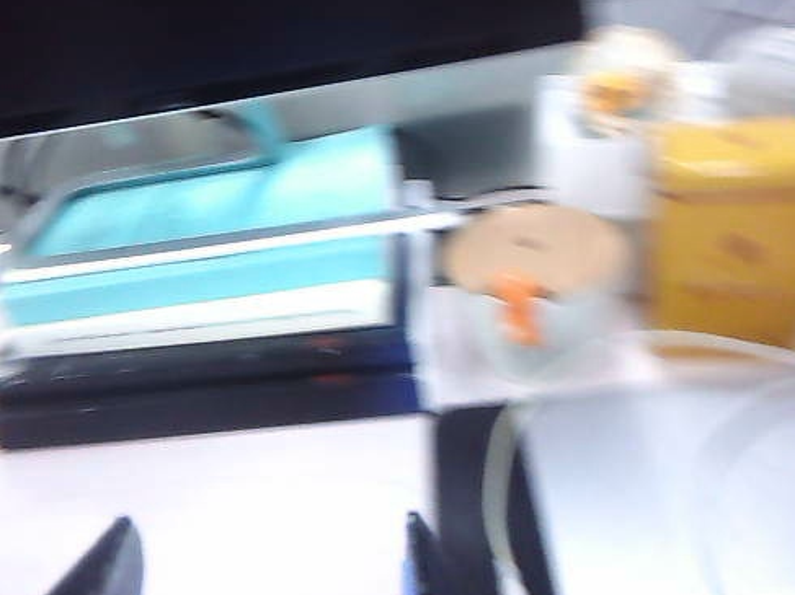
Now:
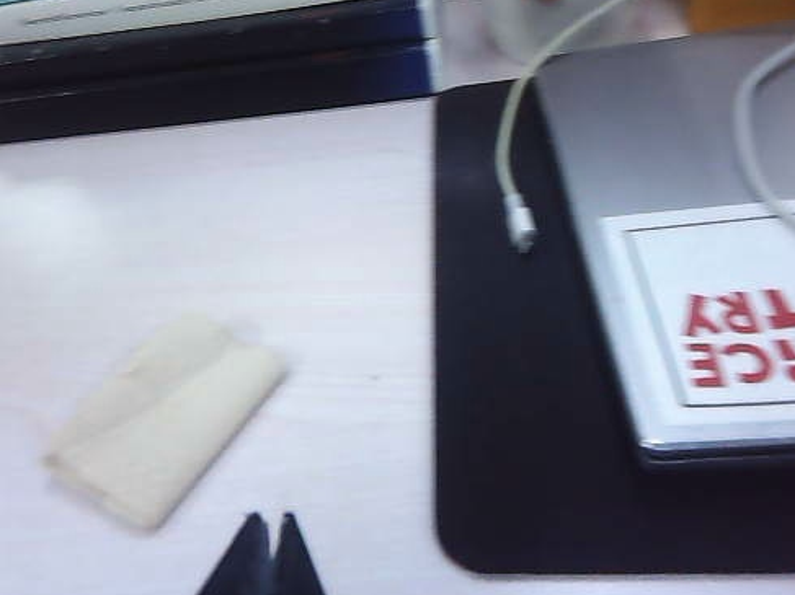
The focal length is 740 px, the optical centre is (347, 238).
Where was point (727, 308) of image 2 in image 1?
out of view
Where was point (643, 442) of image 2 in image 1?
out of view
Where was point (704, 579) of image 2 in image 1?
out of view
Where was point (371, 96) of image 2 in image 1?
[371, 414]
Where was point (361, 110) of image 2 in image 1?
[363, 426]
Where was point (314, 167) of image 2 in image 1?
[323, 498]
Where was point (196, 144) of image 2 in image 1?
[211, 460]
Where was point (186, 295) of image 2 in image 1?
out of view
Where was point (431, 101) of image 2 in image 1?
[426, 421]
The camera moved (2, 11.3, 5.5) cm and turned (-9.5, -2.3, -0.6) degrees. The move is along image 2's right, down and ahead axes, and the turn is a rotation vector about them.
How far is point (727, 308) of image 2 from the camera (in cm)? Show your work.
Match in image 1: out of view, so can't triangulate
Depth ≈ 23.0 cm
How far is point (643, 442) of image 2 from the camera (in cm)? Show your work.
Match in image 1: out of view, so can't triangulate
Depth ≈ 20.3 cm
